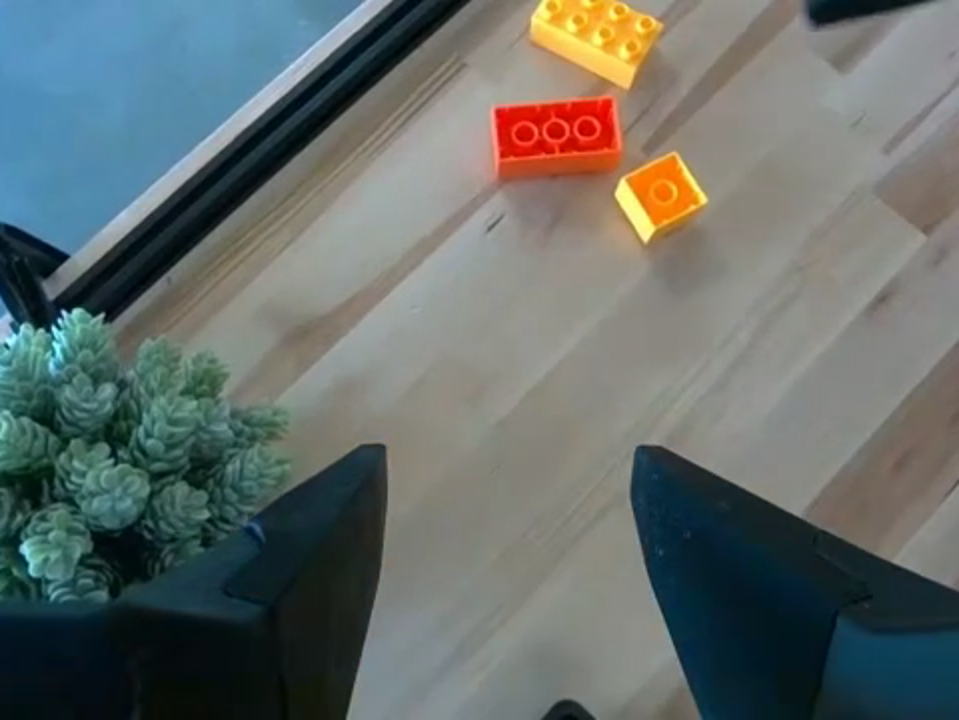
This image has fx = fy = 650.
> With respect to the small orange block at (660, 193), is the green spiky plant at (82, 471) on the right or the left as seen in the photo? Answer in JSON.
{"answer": "left"}
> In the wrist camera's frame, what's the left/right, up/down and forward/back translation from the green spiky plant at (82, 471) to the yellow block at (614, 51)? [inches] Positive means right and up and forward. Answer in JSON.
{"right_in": 7.9, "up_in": 8.0, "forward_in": 5.6}
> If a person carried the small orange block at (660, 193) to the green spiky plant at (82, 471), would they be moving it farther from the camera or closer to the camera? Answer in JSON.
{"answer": "closer"}
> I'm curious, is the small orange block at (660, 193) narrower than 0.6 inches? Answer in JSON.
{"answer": false}
